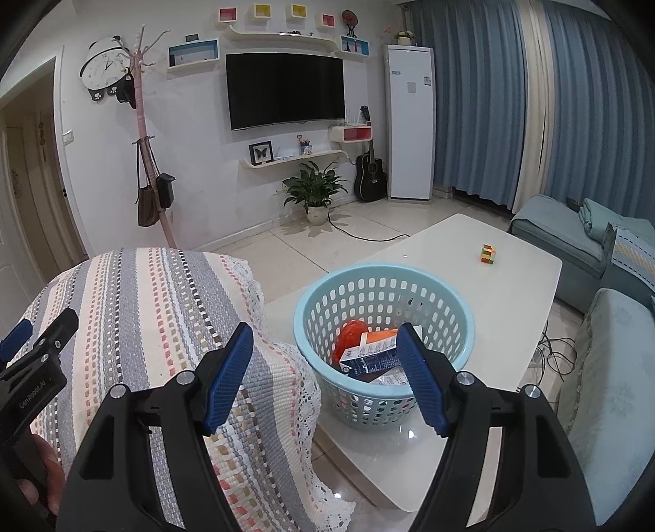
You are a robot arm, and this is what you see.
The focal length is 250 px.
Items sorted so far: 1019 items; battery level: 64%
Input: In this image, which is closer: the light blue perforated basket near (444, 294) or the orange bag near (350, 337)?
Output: The light blue perforated basket sits closer.
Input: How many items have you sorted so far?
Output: I have sorted 1019 items so far.
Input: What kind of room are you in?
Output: A living room
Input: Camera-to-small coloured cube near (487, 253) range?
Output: It's about 86.9 centimetres away.
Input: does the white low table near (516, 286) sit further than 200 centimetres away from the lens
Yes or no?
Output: no
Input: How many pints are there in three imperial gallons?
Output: There are 24 pints in three imperial gallons.
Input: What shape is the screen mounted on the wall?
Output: Rectangular
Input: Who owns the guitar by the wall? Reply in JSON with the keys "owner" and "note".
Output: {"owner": null, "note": "The photo can't show who owns the guitar."}
